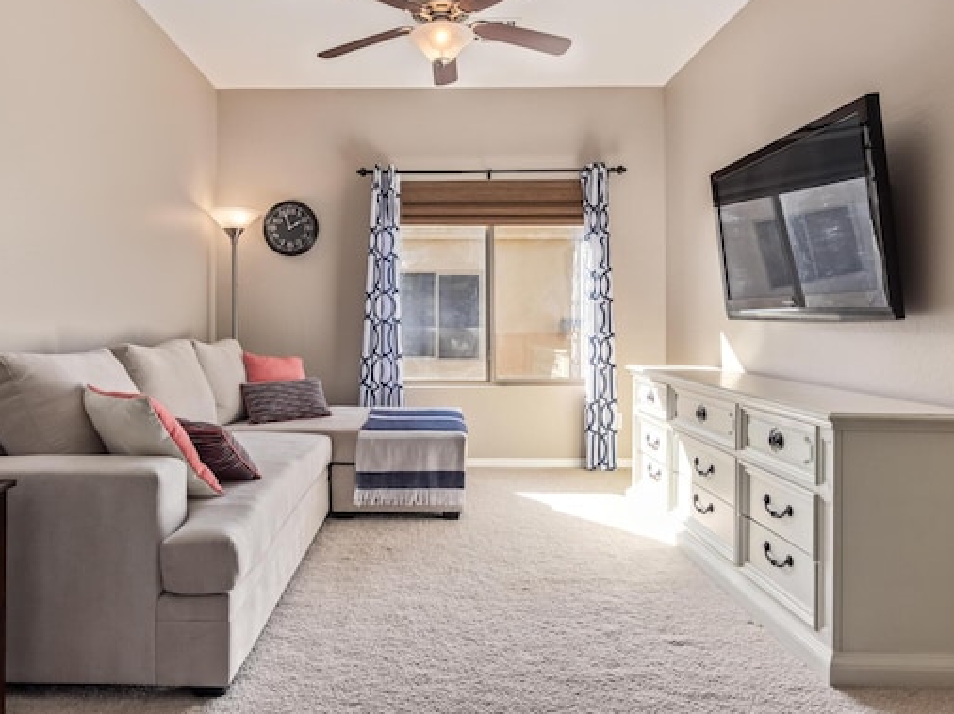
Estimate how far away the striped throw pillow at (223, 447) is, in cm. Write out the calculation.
Edge pixels: (178, 419), (259, 478)
Real size: about 37.5 cm
Size in pixels = sqrt((259 - 178)^2 + (478 - 419)^2) = 100 px
Focal length: about 670 px
Depth = focal length * real size / size in pixels = 670 * 37.5 / 100 = 251.2 cm
